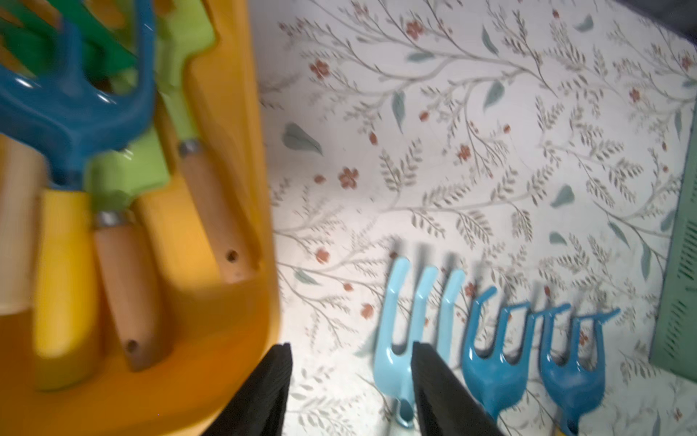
> Estimate the distance from the camera to the point at (127, 338).
Depth: 13.6 cm.
> Of the blue hand rake at (75, 113) and the point at (487, 183), which is a longer way from the camera?
It would be the point at (487, 183).
> Give me the depth of the point at (602, 213).
It's 25.3 cm away.
> How far away from the viewer does the point at (304, 70) sit?
That's 18.7 cm.
> Looking at this photo, what's the depth of the point at (503, 172)?
Looks like 22.7 cm.
> distance from the blue hand rake at (75, 113) to the point at (246, 294)?
That's roughly 13.7 cm.
